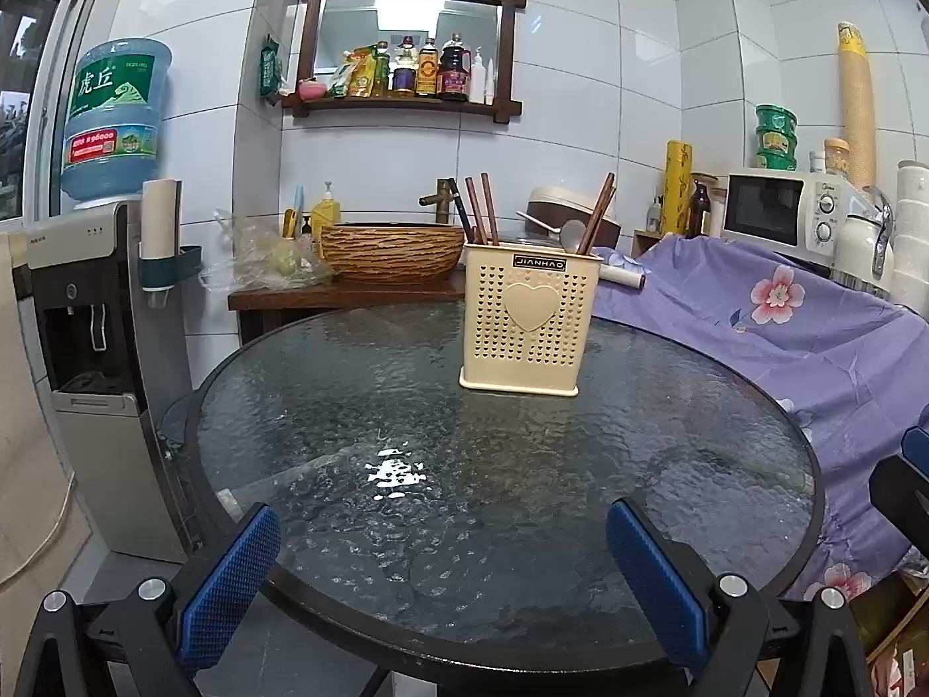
Question: will need to grip the cream perforated utensil holder at (528, 299), how wide is it
(Unit: centimetres)
Answer: approx. 13.1 cm

Question: Depth estimate for the purple flowered cloth at (786, 326), please. (Unit: centimetres)
Answer: approx. 66.9 cm

Question: How far does the cream perforated utensil holder at (528, 299) lie from the point of view of this shot in centimetres?
Answer: approx. 39.9 cm

Question: Any idea how far the purple flowered cloth at (786, 326) is from the cream perforated utensil holder at (528, 299) in centimetres?
Answer: approx. 73.4 cm

